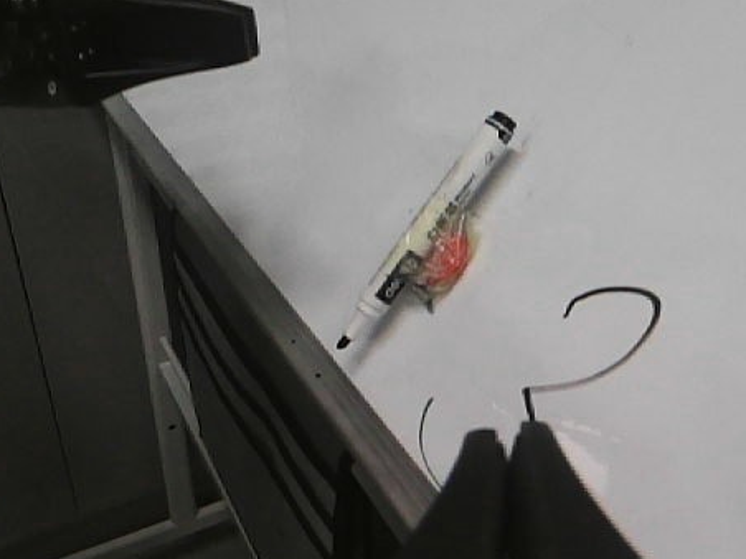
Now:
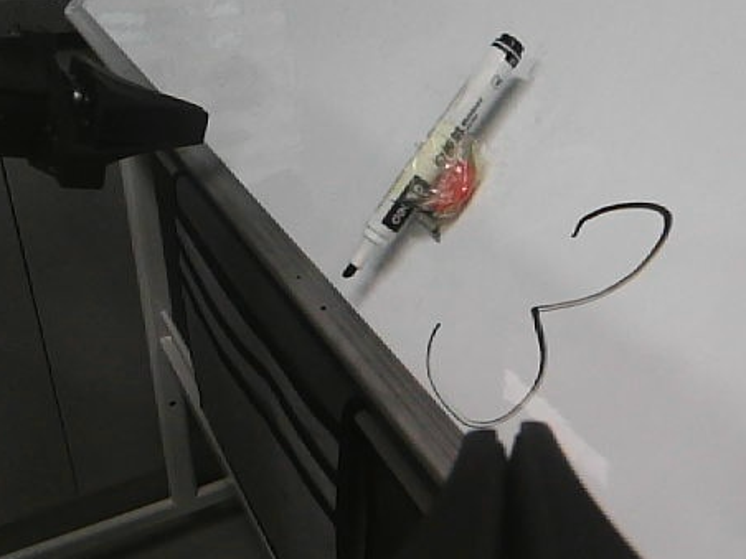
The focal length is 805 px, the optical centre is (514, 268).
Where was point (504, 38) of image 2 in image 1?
[496, 116]
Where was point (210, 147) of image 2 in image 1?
[210, 204]
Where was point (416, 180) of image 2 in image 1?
[409, 255]
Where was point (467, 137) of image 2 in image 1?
[461, 212]
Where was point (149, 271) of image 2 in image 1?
[148, 298]
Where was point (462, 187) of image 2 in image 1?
[456, 261]
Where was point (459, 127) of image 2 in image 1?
[452, 203]
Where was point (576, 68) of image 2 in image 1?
[567, 143]
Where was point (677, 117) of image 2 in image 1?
[665, 202]
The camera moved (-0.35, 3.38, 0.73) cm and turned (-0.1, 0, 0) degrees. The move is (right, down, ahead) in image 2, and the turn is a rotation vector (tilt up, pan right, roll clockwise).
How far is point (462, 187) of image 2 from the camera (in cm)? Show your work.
In image 1: (456, 261)
Lens distortion: small
Without the rotation = (456, 261) rotated by (0.1, 0, 0) degrees = (456, 260)
Disparity in y = 260 - 187 = 73 px
Pixels from centre = 260 - 268 = -8 px
Depth = (focal length · move down - pixels from centre · move ahead) / disparity = (805 · 3.38 - (-8) · 0.73) / 73 = (2720.9 - (-5.84)) / 73 = 2726.74 / 73 = 37.4 cm
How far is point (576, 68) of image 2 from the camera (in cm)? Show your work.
In image 1: (567, 143)
Lens distortion: small
Without the rotation = (567, 143) rotated by (0.1, 0, 0) degrees = (567, 142)
Disparity in y = 142 - 68 = 74 px
Pixels from centre = 142 - 268 = -126 px
Depth = (focal length · move down - pixels from centre · move ahead) / disparity = (805 · 3.38 - (-126) · 0.73) / 74 = (2720.9 - (-91.98)) / 74 = 2812.88 / 74 = 38.0 cm
